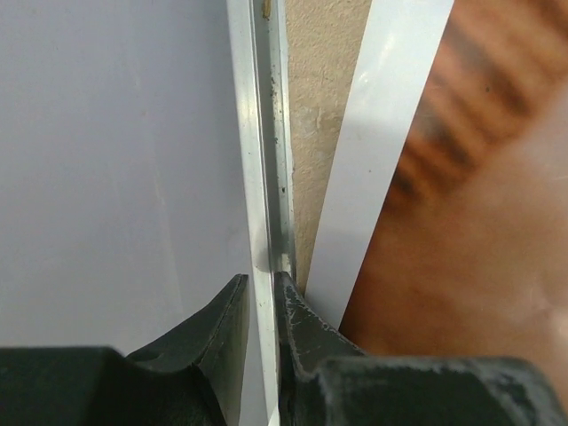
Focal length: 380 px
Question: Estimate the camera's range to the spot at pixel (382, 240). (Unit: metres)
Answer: The distance from the camera to the spot at pixel (382, 240) is 0.099 m.

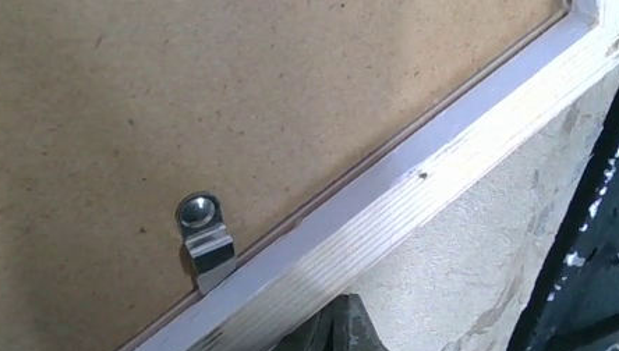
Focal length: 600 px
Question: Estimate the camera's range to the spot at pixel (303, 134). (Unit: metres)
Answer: The distance from the camera to the spot at pixel (303, 134) is 0.119 m.

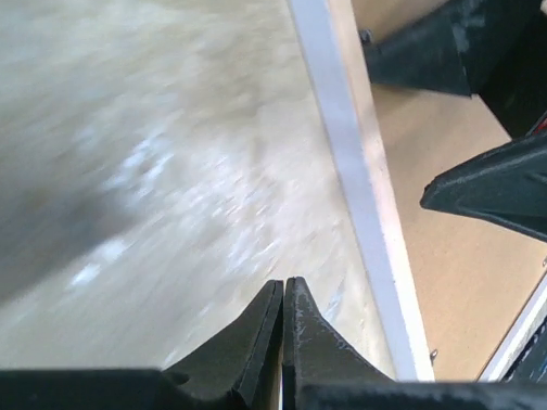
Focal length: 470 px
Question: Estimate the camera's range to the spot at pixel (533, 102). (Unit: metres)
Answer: The distance from the camera to the spot at pixel (533, 102) is 0.206 m.

